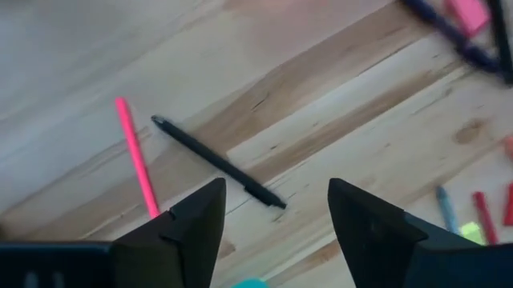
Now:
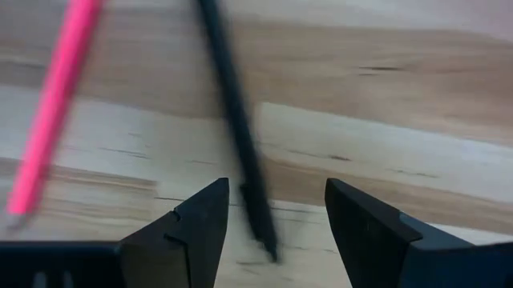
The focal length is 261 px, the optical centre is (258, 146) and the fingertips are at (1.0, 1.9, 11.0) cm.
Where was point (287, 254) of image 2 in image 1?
[289, 201]
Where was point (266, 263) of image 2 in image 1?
[284, 212]
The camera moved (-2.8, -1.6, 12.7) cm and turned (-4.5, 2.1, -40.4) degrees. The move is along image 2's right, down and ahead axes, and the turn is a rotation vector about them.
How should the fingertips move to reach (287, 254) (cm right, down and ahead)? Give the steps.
Same point in image 1: (289, 201)
Lens distortion: small
With the camera's turn undone = (289, 201) rotated by (4.5, -2.1, 40.4) degrees = (244, 185)
Parallax in y = 185 - 254 = -69 px
Pixels from centre = 185 - 146 = 39 px
Depth = (focal length * move down - pixels from centre * move ahead) / parallax = (261 * (-1.6) - 39 * 12.7) / (-69) = (-417.6 - 495.3) / (-69) = -912.9 / (-69) = 13.2 cm
Right of the camera = (x - centre x) * depth / focal length = (287 - 258) * 13.2 / 261 = 1.5 cm
Down from the camera = (y - centre y) * depth / focal length = (254 - 146) * 13.2 / 261 = 5.5 cm
Offset = (right, down, depth) - fingertips = (1.5, 5.5, 13.2) - (1.0, 1.9, 11.0) = (0.5, 3.6, 2.2) cm
Between the fingers? no
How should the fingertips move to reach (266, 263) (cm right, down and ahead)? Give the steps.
Same point in image 1: (284, 212)
Lens distortion: small
With the camera's turn undone = (284, 212) rotated by (4.5, -2.1, 40.4) degrees = (234, 190)
Parallax in y = 190 - 263 = -73 px
Pixels from centre = 190 - 146 = 44 px
Depth = (focal length * move down - pixels from centre * move ahead) / parallax = (261 * (-1.6) - 44 * 12.7) / (-73) = (-417.6 - 558.8) / (-73) = -976.4 / (-73) = 13.4 cm
Right of the camera = (x - centre x) * depth / focal length = (266 - 258) * 13.4 / 261 = 0.4 cm
Down from the camera = (y - centre y) * depth / focal length = (263 - 146) * 13.4 / 261 = 6.0 cm
Offset = (right, down, depth) - fingertips = (0.4, 6.0, 13.4) - (1.0, 1.9, 11.0) = (-0.6, 4.1, 2.4) cm
Between the fingers? no
